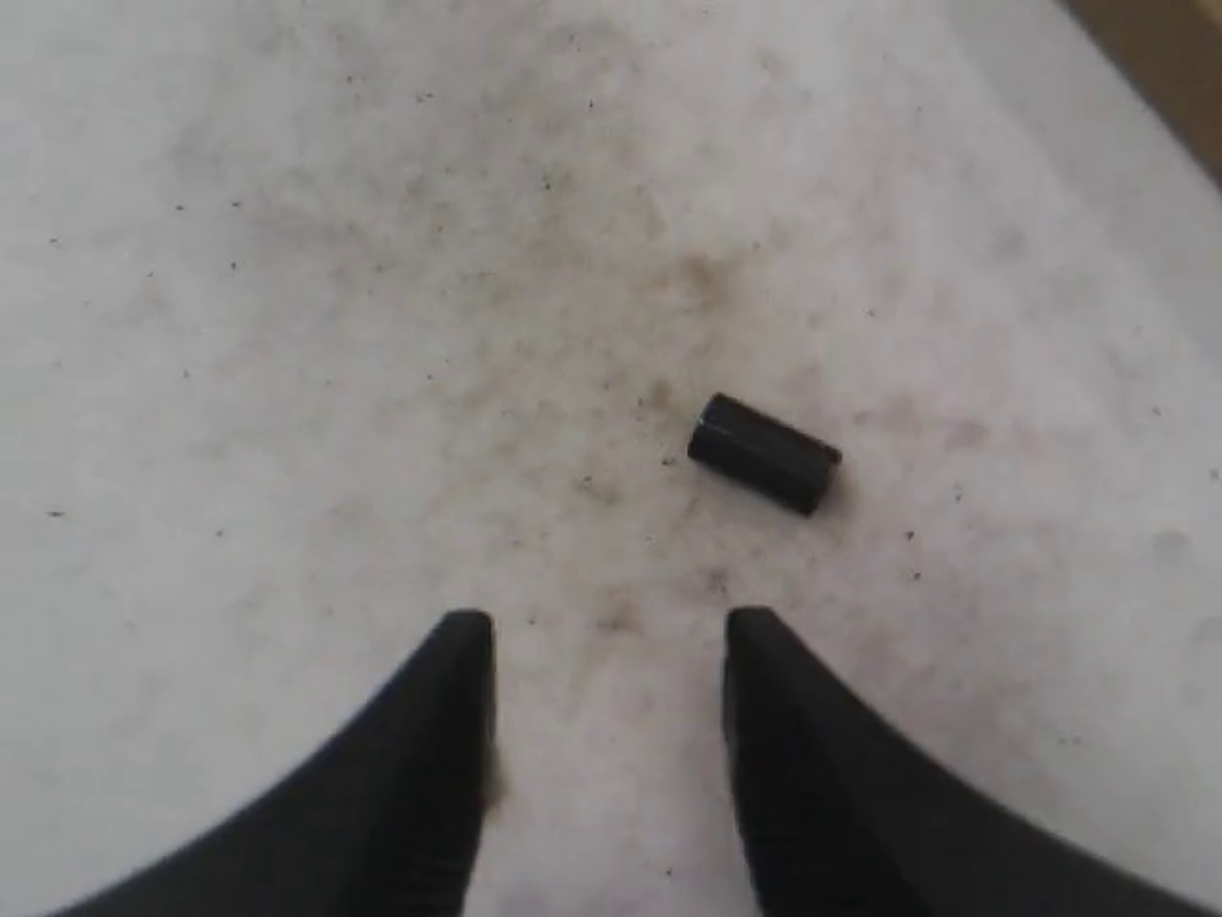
Find the depth of the bench near 287,287. In inches, please. Just the number.
9.6
How wide is the lone sleeve near 764,453 from the gripper's point of view? In inches, please. Just the number.
0.7
camera to the lone sleeve near 764,453 distance pls
In inches, please. Just the number.
8.3
